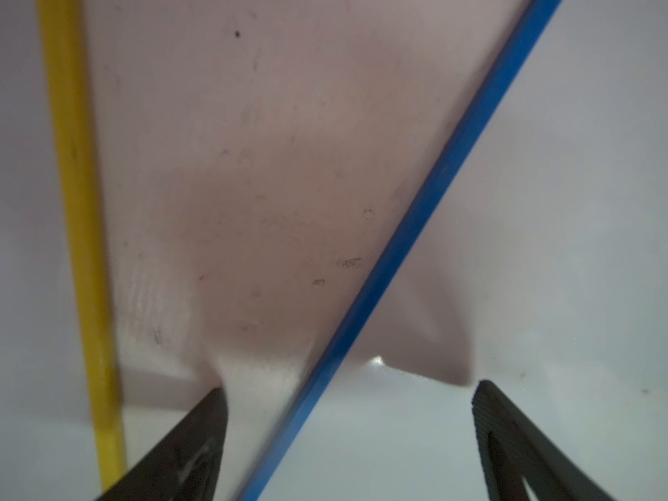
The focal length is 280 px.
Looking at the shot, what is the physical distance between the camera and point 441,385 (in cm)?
11.0

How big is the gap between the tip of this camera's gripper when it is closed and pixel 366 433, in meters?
0.028

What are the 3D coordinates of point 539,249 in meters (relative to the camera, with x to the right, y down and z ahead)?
(0.070, -0.001, 0.094)

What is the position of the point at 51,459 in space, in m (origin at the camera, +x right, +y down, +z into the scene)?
(-0.096, 0.067, 0.099)

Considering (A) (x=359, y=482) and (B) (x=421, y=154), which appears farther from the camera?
(A) (x=359, y=482)

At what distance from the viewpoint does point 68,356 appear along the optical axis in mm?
89

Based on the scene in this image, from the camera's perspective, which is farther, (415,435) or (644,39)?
(415,435)

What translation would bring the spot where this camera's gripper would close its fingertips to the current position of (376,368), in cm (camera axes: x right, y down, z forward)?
(1.3, -0.8, 0.8)

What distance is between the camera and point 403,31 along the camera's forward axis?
0.234 ft

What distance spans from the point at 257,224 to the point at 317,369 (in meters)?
0.053

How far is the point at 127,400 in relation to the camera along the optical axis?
0.096 metres

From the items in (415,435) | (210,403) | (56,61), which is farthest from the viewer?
(415,435)

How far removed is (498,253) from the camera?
0.094 metres

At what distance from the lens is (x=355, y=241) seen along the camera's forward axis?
0.291 ft

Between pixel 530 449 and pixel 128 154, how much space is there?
122 millimetres

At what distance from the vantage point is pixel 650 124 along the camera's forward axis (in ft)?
0.275

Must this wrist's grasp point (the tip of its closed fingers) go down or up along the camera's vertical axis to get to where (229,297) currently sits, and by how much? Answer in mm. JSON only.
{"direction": "up", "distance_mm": 35}

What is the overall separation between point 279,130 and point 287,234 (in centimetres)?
2.7

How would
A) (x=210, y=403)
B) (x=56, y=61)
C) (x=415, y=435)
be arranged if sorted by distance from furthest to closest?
1. (x=415, y=435)
2. (x=210, y=403)
3. (x=56, y=61)

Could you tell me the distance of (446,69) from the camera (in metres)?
0.075

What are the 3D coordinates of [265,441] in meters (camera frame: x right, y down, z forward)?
(-0.026, 0.068, 0.108)

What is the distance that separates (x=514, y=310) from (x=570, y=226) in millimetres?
33

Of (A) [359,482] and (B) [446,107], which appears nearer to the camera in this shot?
(B) [446,107]

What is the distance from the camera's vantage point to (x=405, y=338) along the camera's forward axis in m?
0.102

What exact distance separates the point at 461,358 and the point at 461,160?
6.9cm

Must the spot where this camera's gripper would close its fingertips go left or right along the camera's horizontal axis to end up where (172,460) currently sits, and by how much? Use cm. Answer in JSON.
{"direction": "left", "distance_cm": 4.1}
